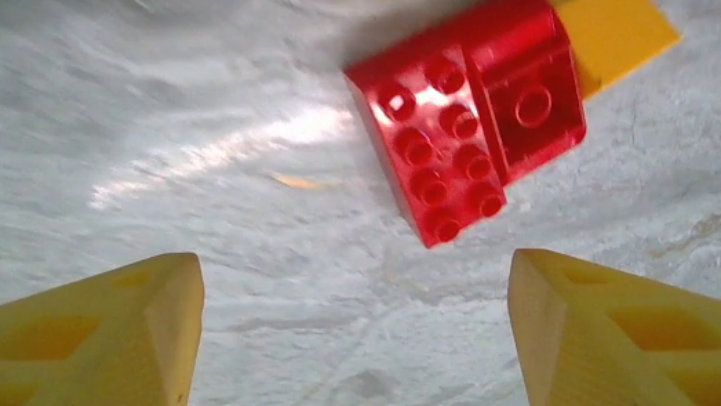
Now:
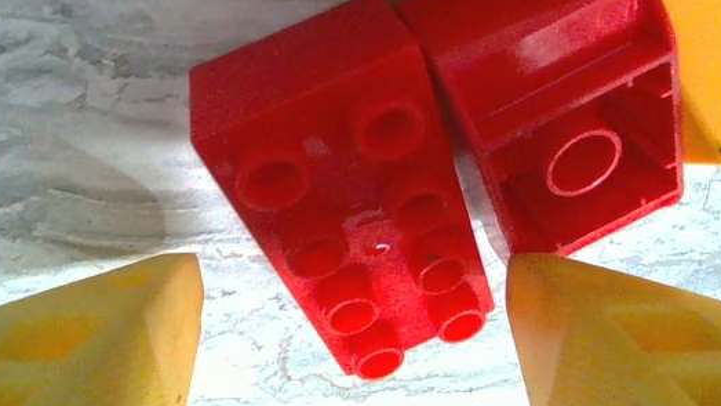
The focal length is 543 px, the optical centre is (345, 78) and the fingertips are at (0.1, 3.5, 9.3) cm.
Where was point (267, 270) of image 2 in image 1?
[377, 196]
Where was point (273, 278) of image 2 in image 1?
[379, 202]
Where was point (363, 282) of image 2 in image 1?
[442, 176]
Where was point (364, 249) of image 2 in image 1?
[440, 151]
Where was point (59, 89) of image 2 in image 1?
[283, 84]
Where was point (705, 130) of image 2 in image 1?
[589, 74]
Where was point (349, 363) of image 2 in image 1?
[432, 229]
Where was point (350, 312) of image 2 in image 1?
[437, 196]
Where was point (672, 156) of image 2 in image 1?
[577, 104]
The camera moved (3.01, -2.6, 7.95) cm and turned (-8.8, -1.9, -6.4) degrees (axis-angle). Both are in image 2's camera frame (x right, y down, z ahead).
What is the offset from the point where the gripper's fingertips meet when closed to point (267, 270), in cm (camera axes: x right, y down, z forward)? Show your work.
Match in image 1: (377, 196)
Lens distortion: small
Without the rotation = (377, 196) rotated by (8.8, 1.9, 6.4) degrees = (386, 115)
Shift in y = 115 - 270 = -155 px
Pixels from centre = 115 - 78 = 37 px
Depth = (focal length · move down - pixels from centre · move ahead) / shift = (543 · (-2.6) - 37 · 7.95) / (-155) = (-1411.8 - 294.15) / (-155) = -1705.95 / (-155) = 11.0 cm
Right of the camera = (x - centre x) · depth / focal length = (267 - 345) · 11.0 / 543 = -1.6 cm
Down from the camera = (y - centre y) · depth / focal length = (270 - 78) · 11.0 / 543 = 3.9 cm
Offset = (right, down, depth) - fingertips = (-1.6, 3.9, 11.0) - (0.1, 3.5, 9.3) = (-1.7, 0.4, 1.7) cm
Would closing now pinch that exact spot? maybe
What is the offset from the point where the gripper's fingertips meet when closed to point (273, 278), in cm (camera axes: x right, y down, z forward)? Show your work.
Match in image 1: (379, 202)
Lens distortion: small
Without the rotation = (379, 202) rotated by (8.8, 1.9, 6.4) degrees = (387, 121)
Shift in y = 121 - 278 = -157 px
Pixels from centre = 121 - 78 = 43 px
Depth = (focal length · move down - pixels from centre · move ahead) / shift = (543 · (-2.6) - 43 · 7.95) / (-157) = (-1411.8 - 341.85) / (-157) = -1753.65 / (-157) = 11.2 cm
Right of the camera = (x - centre x) · depth / focal length = (273 - 345) · 11.2 / 543 = -1.5 cm
Down from the camera = (y - centre y) · depth / focal length = (278 - 78) · 11.2 / 543 = 4.1 cm
Offset = (right, down, depth) - fingertips = (-1.5, 4.1, 11.2) - (0.1, 3.5, 9.3) = (-1.6, 0.6, 1.9) cm
Would closing now pinch that exact spot? maybe
